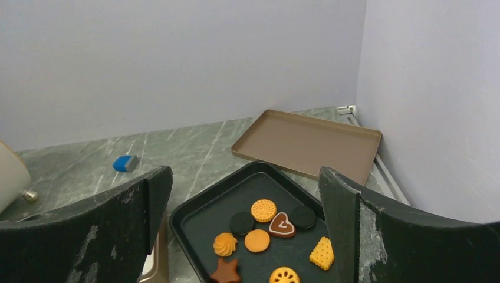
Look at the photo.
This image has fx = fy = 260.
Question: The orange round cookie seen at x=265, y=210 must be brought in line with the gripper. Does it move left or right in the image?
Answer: Left

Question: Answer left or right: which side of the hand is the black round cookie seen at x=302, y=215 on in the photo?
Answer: Right

